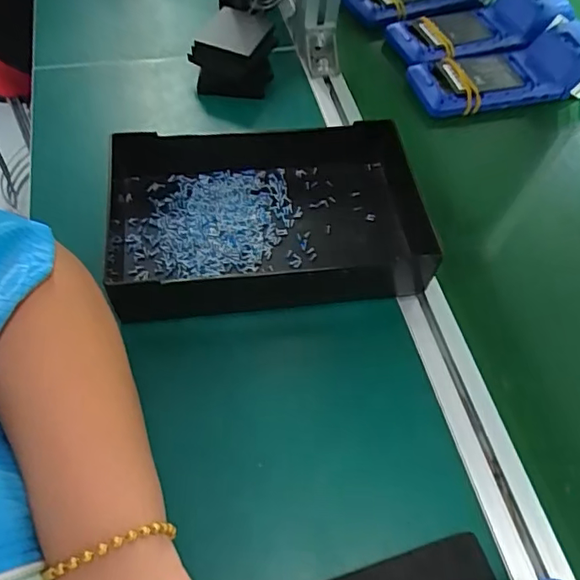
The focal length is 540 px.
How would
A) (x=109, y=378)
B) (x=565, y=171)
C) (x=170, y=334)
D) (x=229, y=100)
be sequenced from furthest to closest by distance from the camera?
(x=565, y=171), (x=229, y=100), (x=170, y=334), (x=109, y=378)

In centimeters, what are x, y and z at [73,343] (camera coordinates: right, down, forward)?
(-12.7, 3.2, 31.7)

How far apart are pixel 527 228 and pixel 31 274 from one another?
0.96m

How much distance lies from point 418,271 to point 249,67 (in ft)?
0.94

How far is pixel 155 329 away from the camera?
1.359 feet

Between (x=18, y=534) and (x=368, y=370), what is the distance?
25.7 cm

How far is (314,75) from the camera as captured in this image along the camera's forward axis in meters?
0.60

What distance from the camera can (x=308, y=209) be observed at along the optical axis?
0.49 m

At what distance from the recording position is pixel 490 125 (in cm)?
62.8

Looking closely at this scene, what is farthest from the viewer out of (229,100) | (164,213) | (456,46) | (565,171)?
(565,171)

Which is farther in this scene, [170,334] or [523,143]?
[523,143]

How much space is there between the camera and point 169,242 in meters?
0.46

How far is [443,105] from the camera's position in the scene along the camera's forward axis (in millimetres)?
583

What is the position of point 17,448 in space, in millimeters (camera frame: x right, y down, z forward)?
(-152, 88, 300)

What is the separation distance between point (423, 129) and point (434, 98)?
0.117 ft

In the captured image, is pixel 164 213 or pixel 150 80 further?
pixel 150 80

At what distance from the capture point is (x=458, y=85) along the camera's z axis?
0.59 meters

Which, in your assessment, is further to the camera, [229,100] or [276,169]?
[229,100]

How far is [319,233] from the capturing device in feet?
1.55

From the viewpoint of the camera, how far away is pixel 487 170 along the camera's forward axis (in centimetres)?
75.3

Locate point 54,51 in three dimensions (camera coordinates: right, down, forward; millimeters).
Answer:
(-346, -350, 789)

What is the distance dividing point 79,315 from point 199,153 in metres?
0.21

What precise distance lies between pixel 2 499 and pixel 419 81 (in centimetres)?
55.6
